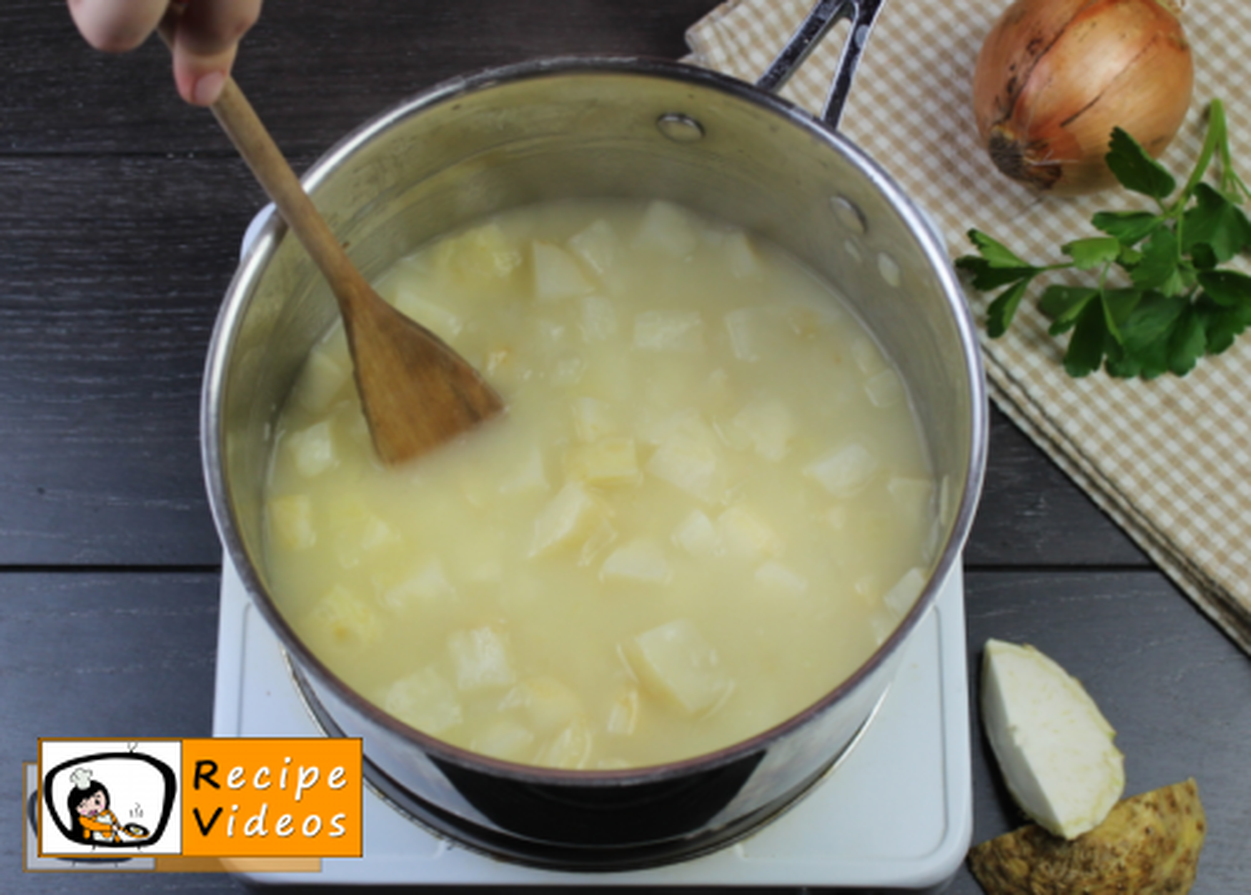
<question>Give me the width of the creamy soup at pixel (x=611, y=496), please.</question>
<answer>About 197 millimeters</answer>
<question>Give me the width of the diced celery at pixel (x=679, y=666), please.</question>
<answer>About 21 millimeters</answer>
<question>Give me the width of the peeled celery chunk at pixel (x=1049, y=741), please.</question>
<answer>About 34 millimeters</answer>
<question>Give me the width of the pot rim at pixel (x=554, y=71), please.</question>
<answer>About 207 millimeters</answer>
<question>Need to know how long the diced celery at pixel (x=679, y=666) is before moving on.</question>
<answer>About 29 millimeters</answer>
